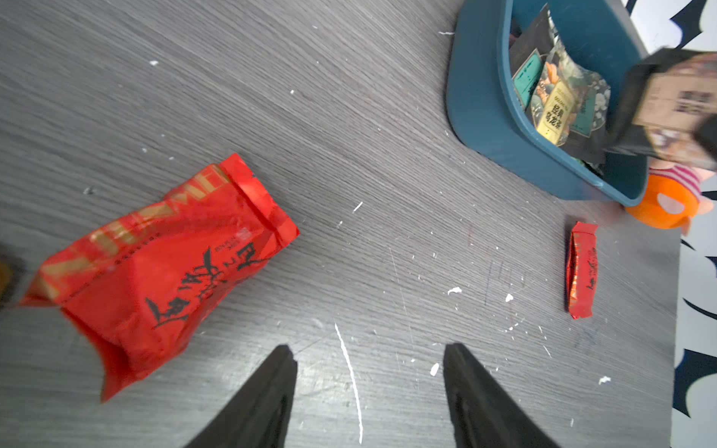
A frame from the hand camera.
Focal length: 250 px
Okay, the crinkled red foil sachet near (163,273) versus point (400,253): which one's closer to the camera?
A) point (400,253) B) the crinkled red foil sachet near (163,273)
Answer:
B)
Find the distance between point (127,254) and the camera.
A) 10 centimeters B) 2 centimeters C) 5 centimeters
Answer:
A)
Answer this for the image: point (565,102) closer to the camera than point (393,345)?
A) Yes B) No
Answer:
B)
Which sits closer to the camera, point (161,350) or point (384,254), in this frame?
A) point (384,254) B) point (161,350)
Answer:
B)
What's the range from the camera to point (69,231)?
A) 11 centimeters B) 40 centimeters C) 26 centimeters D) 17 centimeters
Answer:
A)
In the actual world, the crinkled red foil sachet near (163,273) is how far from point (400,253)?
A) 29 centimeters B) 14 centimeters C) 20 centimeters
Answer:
B)
